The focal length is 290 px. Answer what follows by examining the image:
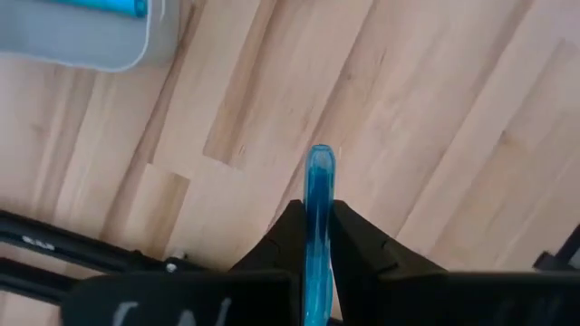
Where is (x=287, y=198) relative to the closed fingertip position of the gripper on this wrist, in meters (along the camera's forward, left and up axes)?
(0.205, 0.015, -0.016)

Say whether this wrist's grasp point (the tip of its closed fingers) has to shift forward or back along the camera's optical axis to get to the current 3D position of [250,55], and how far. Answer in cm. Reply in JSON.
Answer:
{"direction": "forward", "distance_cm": 16.4}

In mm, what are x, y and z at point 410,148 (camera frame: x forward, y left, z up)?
(309, -125, 19)

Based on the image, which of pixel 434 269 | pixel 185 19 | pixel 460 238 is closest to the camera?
pixel 434 269

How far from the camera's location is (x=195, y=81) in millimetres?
276

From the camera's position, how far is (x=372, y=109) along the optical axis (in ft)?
0.968

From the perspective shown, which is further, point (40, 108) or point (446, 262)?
point (446, 262)

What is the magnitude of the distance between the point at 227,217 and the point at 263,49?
0.175 meters

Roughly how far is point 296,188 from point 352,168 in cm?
6.2

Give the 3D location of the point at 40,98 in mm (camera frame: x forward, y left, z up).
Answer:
(270, 234, 63)

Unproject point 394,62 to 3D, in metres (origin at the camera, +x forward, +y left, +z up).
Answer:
(0.284, -0.099, 0.101)

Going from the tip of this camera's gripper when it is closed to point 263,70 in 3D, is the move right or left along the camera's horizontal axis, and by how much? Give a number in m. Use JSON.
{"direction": "left", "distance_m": 0.038}

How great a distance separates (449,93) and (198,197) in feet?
0.917

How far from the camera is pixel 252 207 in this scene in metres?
0.314

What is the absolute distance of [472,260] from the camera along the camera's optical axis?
1.156ft

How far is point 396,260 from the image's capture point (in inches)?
2.48

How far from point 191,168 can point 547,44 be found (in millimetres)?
377

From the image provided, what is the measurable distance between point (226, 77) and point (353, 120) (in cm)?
13.2

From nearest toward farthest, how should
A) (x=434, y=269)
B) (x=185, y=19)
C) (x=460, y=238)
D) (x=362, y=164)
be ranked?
(x=434, y=269), (x=185, y=19), (x=362, y=164), (x=460, y=238)

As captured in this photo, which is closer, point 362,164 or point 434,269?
point 434,269

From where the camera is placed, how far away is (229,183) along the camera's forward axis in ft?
1.000

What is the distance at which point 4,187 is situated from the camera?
28.9 centimetres

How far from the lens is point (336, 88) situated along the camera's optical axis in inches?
11.29

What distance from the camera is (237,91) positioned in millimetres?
281

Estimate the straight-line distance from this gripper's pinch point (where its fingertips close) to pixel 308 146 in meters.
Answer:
0.195

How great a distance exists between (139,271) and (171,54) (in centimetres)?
22.4
